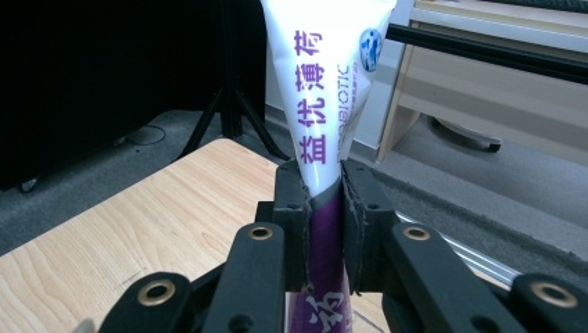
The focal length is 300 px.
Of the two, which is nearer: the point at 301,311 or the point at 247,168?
the point at 301,311

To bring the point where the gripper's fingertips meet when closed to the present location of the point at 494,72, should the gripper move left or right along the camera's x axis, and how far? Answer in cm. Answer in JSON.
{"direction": "right", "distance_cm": 70.5}

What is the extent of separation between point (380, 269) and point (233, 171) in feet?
1.51

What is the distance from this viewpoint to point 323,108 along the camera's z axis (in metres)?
0.09

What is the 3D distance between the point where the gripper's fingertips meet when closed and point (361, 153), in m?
1.49

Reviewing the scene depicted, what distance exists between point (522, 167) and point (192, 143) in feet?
5.48

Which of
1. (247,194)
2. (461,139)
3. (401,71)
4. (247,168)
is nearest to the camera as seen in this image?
(247,194)

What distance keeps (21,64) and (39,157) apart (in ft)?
1.32

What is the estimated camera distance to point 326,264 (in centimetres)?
9.3

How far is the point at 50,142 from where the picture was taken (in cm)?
131.4

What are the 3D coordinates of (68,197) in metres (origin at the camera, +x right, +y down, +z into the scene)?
(-0.999, 0.136, 1.331)

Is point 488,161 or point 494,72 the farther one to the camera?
point 488,161

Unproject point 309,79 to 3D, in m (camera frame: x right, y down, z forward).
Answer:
(0.005, -0.025, 0.085)

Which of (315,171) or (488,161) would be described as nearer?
(315,171)

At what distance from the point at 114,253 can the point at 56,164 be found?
1314 mm

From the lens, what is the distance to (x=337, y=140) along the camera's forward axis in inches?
3.55

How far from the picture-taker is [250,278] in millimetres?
58

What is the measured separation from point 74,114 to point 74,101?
59 mm

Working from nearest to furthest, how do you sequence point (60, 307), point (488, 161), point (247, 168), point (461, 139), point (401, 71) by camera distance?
1. point (60, 307)
2. point (247, 168)
3. point (401, 71)
4. point (488, 161)
5. point (461, 139)

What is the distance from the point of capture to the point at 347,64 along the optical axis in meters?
0.09

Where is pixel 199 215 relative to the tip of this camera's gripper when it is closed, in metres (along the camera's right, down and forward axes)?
(-0.146, 0.062, 0.326)

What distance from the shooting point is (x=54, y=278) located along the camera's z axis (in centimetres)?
35.5

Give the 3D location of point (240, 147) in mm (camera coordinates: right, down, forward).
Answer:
(-99, -37, 575)

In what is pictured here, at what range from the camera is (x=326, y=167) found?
0.09 m

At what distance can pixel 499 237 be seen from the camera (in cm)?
117.1

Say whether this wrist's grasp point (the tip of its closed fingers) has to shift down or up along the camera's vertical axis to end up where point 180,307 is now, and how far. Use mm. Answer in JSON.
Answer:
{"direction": "down", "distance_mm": 17}

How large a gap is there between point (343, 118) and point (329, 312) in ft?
0.20
